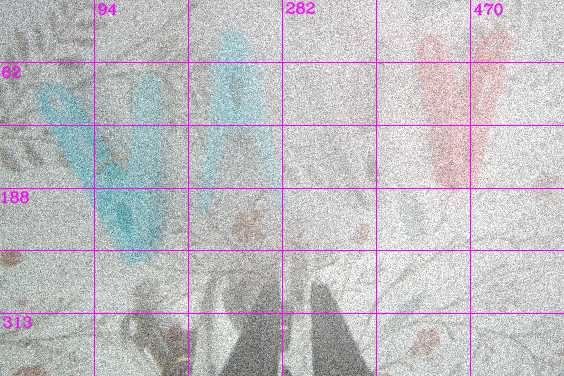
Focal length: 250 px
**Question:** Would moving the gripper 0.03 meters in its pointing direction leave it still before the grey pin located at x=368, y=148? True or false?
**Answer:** false

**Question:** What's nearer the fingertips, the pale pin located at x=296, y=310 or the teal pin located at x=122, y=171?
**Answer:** the pale pin

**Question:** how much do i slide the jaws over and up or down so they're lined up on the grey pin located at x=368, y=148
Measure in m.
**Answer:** 0.025 meters right and 0.052 meters up

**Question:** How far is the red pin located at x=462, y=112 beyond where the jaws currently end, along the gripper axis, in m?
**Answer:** 0.031 meters

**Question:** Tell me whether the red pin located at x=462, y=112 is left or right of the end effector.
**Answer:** right

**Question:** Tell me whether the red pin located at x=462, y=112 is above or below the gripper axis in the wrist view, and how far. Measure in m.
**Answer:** 0.059 meters up

